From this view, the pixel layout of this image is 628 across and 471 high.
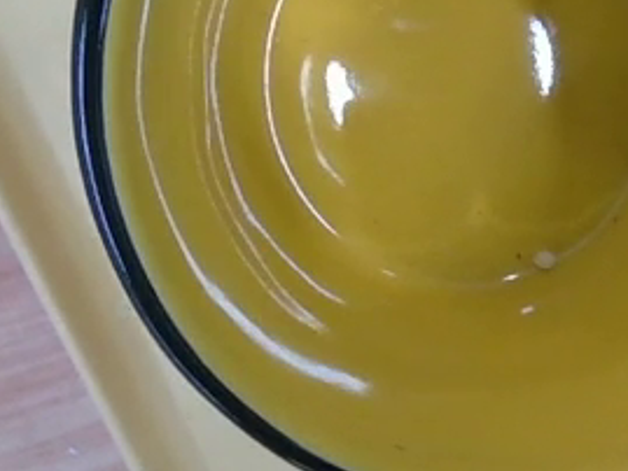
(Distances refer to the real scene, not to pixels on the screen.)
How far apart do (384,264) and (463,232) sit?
1.4 cm

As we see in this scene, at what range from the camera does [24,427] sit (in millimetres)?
190

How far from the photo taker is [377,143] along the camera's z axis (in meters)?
0.151

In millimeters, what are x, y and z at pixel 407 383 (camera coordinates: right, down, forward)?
(12, 19, 118)

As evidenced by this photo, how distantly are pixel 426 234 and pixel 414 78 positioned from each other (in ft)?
0.083

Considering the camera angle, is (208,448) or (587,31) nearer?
(587,31)

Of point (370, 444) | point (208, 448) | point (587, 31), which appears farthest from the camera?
point (208, 448)

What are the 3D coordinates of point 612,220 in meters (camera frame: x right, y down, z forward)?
(0.048, -0.003, 0.142)

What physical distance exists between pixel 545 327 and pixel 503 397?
0.058ft

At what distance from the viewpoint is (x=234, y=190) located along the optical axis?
131 millimetres

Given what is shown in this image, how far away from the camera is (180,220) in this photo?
110 mm

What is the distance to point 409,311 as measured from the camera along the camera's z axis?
5.34 inches

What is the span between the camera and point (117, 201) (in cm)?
9.6

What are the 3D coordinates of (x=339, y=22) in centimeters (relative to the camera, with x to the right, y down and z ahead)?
(0.5, -3.3, 15.1)

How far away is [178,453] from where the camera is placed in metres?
0.187

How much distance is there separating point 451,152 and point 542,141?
0.050 ft

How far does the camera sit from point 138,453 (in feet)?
0.603

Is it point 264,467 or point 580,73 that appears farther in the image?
point 264,467

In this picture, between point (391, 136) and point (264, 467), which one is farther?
point (264, 467)

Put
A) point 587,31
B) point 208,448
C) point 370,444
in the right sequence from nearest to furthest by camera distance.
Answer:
point 370,444 → point 587,31 → point 208,448

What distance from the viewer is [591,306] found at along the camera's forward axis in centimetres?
12.8

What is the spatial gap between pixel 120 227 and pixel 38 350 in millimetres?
100

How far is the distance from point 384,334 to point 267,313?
0.062ft
